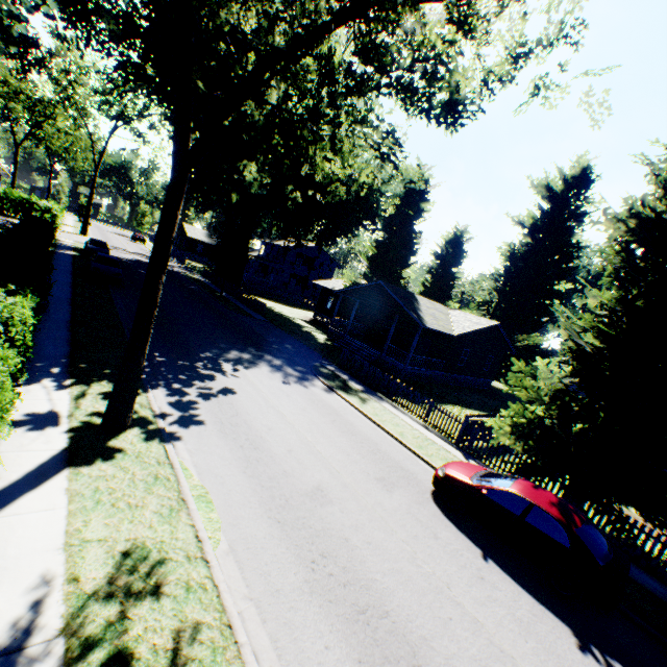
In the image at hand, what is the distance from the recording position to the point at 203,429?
9.80m

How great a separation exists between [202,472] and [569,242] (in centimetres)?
4265

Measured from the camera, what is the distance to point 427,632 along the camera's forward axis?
5949 millimetres

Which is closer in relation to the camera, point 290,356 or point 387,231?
point 290,356

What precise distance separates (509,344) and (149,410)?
108 feet

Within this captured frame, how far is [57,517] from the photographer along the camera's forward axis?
18.4ft

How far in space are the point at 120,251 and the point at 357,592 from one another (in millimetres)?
48812

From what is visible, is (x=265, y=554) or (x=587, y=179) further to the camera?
(x=587, y=179)

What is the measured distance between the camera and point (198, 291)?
33.8 m

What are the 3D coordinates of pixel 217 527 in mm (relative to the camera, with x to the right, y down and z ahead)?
(-2307, 3859, 6621)

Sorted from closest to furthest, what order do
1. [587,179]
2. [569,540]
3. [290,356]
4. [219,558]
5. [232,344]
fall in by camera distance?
1. [219,558]
2. [569,540]
3. [232,344]
4. [290,356]
5. [587,179]

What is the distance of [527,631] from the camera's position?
6707mm

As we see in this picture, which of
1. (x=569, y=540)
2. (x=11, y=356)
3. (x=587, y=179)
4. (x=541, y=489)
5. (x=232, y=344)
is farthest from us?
(x=587, y=179)

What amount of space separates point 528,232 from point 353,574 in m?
39.6

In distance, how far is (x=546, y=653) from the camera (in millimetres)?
6336

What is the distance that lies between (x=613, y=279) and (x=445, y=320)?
18.1 metres

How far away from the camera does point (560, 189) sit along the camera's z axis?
34.0 m

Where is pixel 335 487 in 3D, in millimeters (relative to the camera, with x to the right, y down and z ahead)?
(43, 4253, 9227)

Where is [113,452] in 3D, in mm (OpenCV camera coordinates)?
(-4949, 2679, 7488)

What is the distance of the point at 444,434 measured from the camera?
1614 cm

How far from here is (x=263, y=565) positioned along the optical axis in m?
6.15

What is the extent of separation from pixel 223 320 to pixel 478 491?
66.0ft

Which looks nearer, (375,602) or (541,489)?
(375,602)
